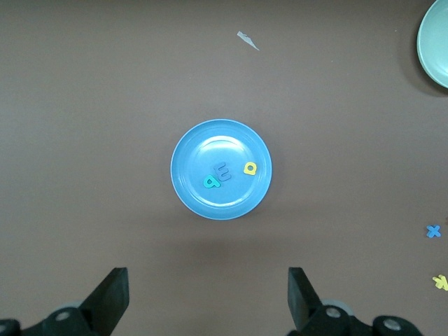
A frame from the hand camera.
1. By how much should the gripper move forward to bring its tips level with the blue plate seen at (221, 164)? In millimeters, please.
389 mm
